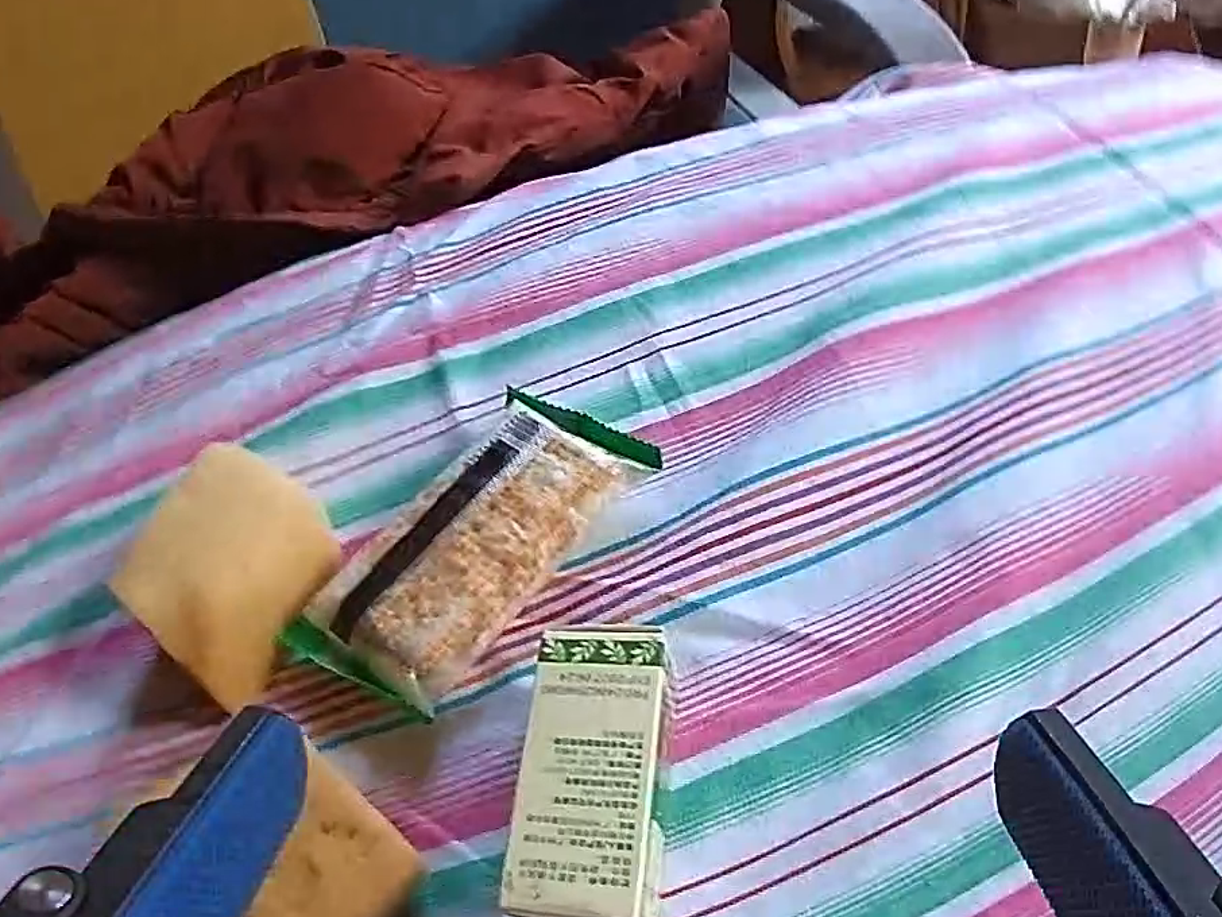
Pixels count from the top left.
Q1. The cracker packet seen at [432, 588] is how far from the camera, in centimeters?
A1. About 22.7 cm.

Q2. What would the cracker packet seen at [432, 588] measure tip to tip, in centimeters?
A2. About 10.7 cm.

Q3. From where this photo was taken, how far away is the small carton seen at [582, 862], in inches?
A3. About 6.4 in.

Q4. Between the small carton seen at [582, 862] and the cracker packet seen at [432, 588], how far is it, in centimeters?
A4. About 9.4 cm.

